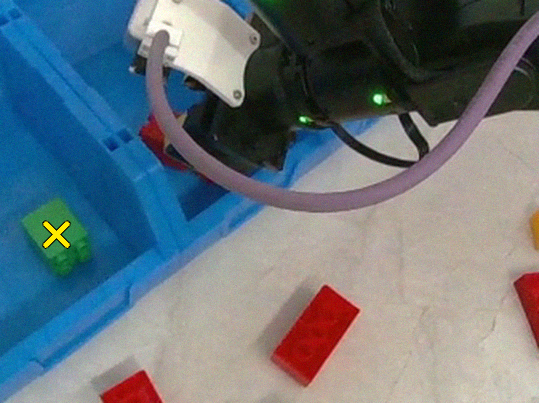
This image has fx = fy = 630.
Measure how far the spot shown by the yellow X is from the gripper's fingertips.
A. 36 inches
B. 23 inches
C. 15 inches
C
